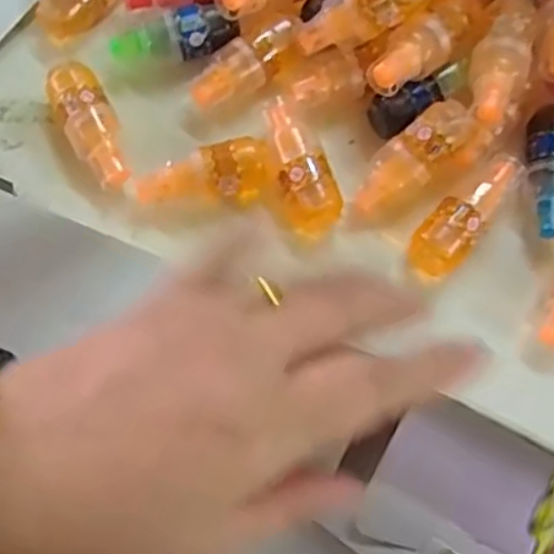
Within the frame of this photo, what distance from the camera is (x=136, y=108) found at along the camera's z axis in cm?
46.5

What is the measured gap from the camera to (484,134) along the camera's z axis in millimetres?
444

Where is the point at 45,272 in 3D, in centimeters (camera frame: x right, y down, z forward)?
(-9.4, -0.2, 30.9)

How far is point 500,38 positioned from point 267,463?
30.5cm

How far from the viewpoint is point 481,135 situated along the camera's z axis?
1.455 feet

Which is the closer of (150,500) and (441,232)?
(150,500)

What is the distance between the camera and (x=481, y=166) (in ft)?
1.46

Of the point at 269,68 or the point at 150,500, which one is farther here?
the point at 269,68

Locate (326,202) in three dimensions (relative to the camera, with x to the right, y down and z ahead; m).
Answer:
(0.028, -0.041, 0.428)

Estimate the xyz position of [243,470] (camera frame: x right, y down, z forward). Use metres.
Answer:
(-0.009, 0.054, 0.212)

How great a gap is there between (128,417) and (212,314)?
0.131 feet

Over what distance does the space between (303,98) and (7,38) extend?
0.18 metres

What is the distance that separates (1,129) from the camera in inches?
18.07

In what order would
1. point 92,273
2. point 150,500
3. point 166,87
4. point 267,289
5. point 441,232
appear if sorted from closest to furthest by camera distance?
point 150,500 → point 267,289 → point 92,273 → point 441,232 → point 166,87

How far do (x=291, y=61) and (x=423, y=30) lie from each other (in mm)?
82

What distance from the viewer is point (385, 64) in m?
0.42

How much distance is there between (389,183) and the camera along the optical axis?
43.5 centimetres

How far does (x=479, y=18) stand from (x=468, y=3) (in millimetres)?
11

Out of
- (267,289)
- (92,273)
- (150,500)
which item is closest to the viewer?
(150,500)

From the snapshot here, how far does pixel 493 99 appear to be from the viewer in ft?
1.37

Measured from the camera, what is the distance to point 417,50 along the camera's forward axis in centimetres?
42.4

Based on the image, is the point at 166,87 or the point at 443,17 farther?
the point at 166,87

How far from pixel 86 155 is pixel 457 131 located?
20.8cm
